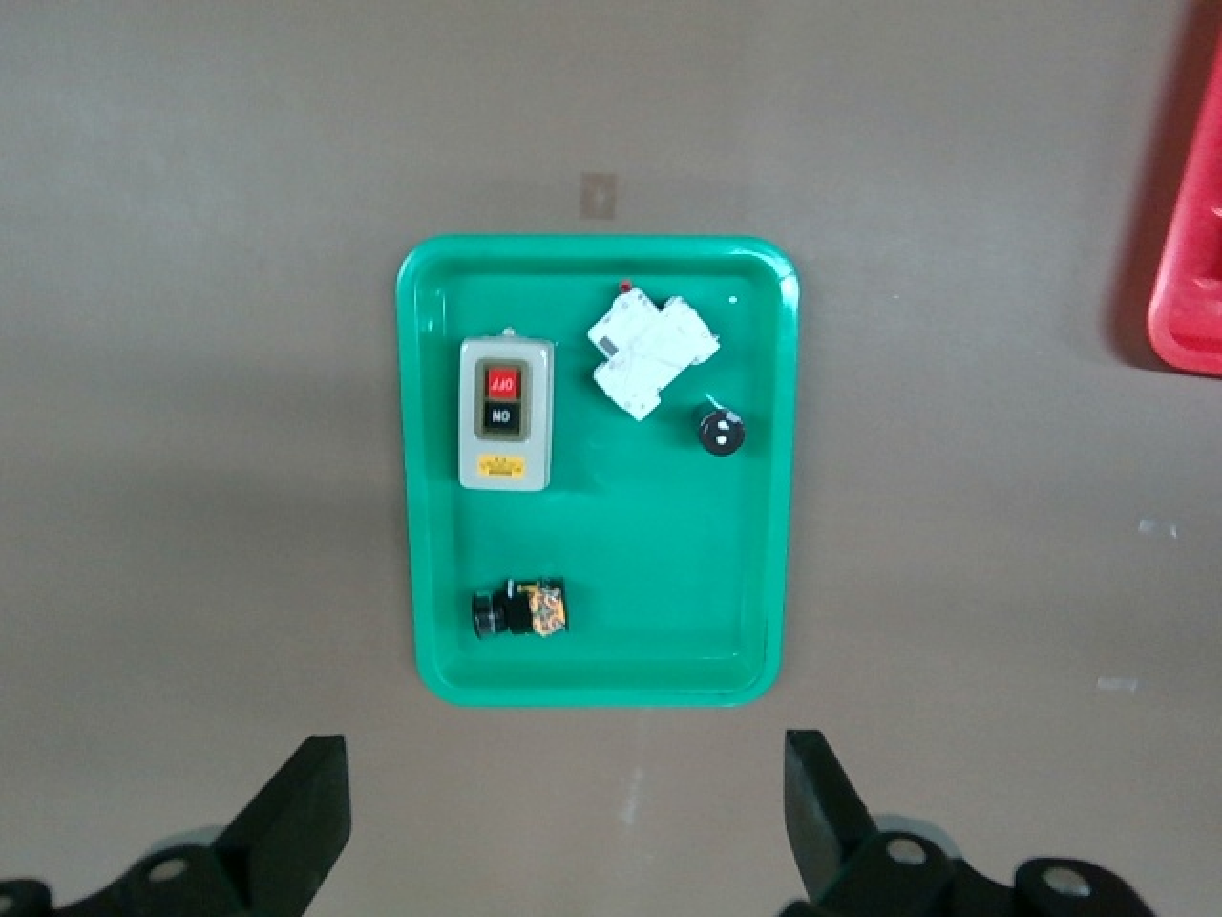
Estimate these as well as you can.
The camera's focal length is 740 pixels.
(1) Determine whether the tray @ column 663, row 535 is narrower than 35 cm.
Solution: Yes.
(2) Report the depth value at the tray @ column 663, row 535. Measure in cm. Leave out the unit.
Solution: 54.5
